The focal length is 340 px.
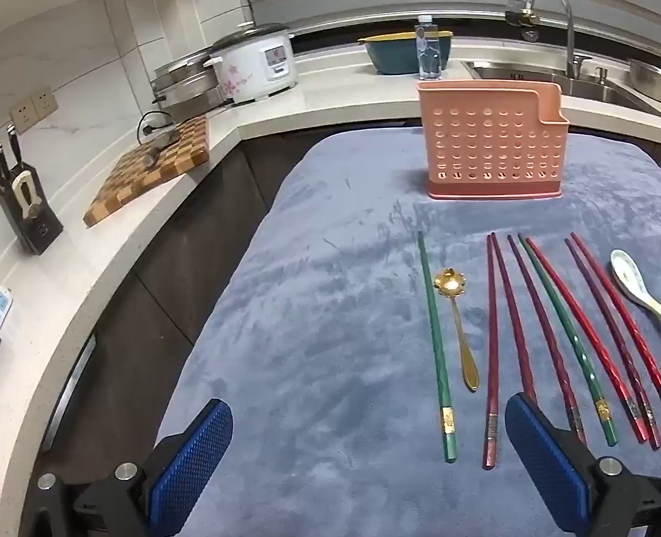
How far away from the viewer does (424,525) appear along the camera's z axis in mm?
158

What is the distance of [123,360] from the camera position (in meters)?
0.43

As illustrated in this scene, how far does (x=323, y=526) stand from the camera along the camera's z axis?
0.17m

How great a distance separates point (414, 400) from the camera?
0.23 m

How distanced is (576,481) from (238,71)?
1.03m

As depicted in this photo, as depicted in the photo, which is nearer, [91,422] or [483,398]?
[483,398]

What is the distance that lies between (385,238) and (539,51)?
1.10m

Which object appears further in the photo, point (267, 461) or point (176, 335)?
point (176, 335)

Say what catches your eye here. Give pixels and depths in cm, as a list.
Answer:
- white ceramic spoon (643, 290): 21.9 cm
- gold spoon (458, 328): 26.0 cm
- rice cooker (257, 64): 80.4 cm
- blue cloth (311, 355): 27.4 cm
- pink perforated utensil holder (491, 148): 34.3 cm

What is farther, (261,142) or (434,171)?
(261,142)

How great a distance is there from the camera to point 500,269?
0.29 meters

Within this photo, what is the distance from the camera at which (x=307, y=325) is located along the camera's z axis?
297mm

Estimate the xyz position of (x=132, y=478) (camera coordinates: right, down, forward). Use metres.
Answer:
(-0.053, 0.051, 0.062)

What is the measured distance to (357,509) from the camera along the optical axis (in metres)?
0.18

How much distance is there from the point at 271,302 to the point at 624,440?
1.116ft

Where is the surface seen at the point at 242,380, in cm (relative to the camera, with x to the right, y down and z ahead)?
(-7.8, 9.4, 27.0)

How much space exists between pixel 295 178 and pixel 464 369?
1.392ft

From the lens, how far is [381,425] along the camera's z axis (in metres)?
0.22
